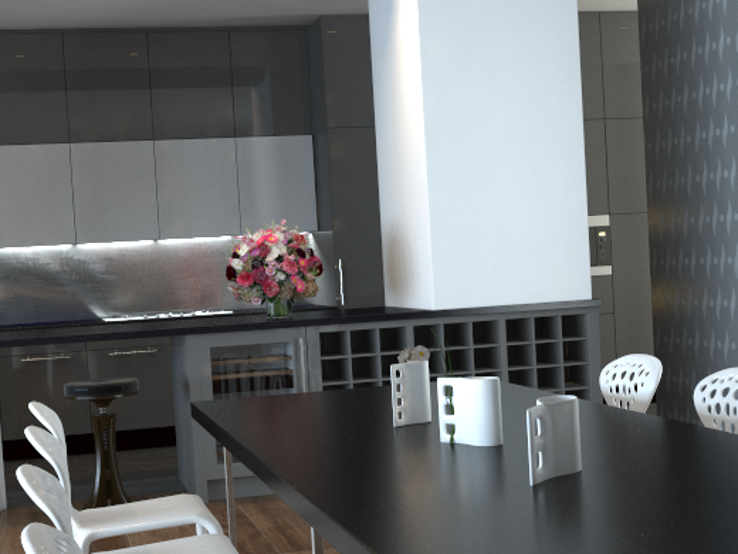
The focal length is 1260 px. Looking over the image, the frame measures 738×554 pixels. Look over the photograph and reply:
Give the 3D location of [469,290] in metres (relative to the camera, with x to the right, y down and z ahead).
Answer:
(0.55, 0.08, 6.93)

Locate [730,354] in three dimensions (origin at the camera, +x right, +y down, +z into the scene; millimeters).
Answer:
(2114, 455, 7410)

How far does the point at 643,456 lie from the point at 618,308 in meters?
6.74

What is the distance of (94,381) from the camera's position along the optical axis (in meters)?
6.43

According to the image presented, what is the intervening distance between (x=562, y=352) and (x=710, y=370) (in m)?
1.11

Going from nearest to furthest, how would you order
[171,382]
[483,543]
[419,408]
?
[483,543] < [419,408] < [171,382]

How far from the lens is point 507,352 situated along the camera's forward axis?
735 centimetres

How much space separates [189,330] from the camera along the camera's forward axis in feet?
21.4

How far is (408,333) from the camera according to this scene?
688 centimetres

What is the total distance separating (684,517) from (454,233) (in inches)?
183

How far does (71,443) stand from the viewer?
8.60 meters

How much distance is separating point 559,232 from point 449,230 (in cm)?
65

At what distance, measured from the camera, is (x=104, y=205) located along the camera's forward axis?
905 cm

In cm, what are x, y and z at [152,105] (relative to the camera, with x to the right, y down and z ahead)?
(-157, -124, 914)

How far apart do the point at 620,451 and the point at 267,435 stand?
1.12 meters

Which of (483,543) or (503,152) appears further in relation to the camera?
(503,152)

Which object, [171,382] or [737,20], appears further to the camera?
[171,382]

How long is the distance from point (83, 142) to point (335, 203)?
6.13 ft

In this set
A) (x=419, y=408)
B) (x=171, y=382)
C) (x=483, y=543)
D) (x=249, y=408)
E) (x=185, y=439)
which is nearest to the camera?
(x=483, y=543)

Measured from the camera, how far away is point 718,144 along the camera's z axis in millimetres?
7413

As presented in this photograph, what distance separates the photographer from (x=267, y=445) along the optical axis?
3521 millimetres

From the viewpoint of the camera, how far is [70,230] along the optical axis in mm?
8985

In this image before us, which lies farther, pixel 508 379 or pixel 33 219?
pixel 33 219
